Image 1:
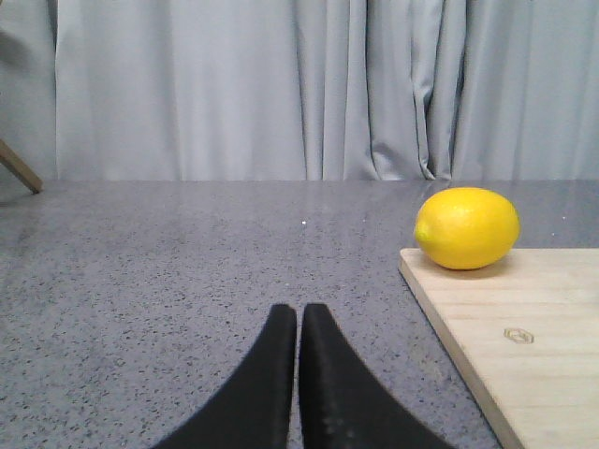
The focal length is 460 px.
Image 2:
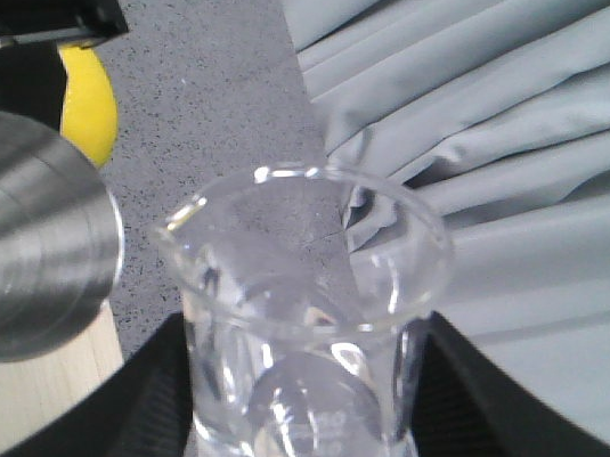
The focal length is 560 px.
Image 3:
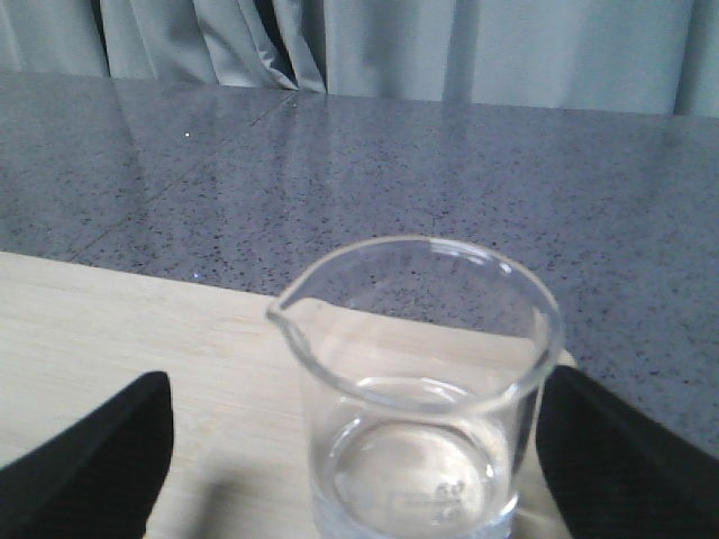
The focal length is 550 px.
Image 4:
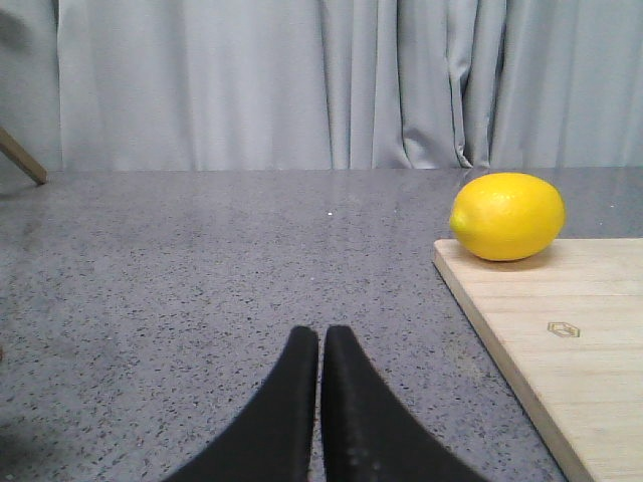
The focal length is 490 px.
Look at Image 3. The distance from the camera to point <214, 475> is 0.138m.
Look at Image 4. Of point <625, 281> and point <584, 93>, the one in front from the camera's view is point <625, 281>.
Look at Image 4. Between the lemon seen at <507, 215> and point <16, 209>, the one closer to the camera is the lemon seen at <507, 215>.
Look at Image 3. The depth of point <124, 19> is 0.523m.
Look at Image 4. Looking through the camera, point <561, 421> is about 0.217m away.
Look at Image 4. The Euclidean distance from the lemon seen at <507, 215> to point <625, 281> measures 0.093m.
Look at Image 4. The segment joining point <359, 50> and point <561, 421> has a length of 0.552m.
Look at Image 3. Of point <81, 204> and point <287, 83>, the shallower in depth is point <81, 204>.
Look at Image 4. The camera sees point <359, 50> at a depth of 0.667m.
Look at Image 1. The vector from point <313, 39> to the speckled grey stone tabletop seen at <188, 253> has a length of 0.397m.
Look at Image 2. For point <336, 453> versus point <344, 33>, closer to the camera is point <336, 453>.
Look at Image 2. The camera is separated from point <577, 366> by 0.533m.
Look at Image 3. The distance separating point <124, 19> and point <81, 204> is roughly 0.296m.
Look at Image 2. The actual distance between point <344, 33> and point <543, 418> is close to 0.567m.
